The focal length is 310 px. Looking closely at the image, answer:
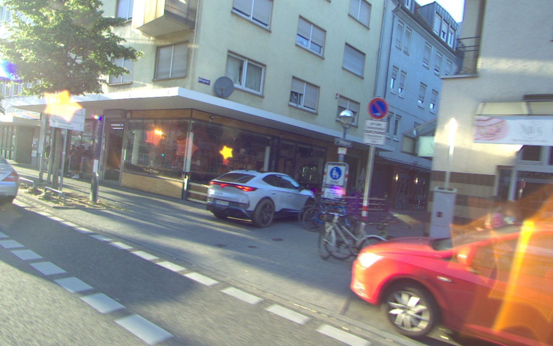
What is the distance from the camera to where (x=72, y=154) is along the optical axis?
17612 millimetres

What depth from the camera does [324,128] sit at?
15.4 m

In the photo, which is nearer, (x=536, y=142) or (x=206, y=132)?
(x=536, y=142)

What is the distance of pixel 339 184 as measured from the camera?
30.4ft

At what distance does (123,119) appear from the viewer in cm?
1535

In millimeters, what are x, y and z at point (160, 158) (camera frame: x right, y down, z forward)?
(-6237, -742, 16504)

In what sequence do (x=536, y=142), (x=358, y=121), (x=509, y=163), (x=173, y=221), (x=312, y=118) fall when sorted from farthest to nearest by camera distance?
1. (x=358, y=121)
2. (x=312, y=118)
3. (x=173, y=221)
4. (x=509, y=163)
5. (x=536, y=142)

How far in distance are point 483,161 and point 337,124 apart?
12005mm

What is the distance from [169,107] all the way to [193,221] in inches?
232

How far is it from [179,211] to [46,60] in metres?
5.71

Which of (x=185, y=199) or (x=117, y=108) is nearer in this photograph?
(x=185, y=199)

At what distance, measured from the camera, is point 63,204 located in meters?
9.12

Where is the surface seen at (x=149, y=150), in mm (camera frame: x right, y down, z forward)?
(-6682, -1122, 16253)

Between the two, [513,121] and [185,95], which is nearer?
[513,121]

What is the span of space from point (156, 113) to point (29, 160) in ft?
56.1

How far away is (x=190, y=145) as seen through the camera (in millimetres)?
12858

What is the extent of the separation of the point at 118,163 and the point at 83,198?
6.58 m

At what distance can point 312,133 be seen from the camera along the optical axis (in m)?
15.9

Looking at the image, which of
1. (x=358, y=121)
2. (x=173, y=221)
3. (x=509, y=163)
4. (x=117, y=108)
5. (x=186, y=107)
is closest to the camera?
(x=509, y=163)

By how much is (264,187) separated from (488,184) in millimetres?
5472

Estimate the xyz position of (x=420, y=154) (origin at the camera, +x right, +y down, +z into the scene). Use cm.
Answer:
(437, -54, 962)

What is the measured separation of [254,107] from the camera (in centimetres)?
1480

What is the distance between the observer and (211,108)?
12.1 m
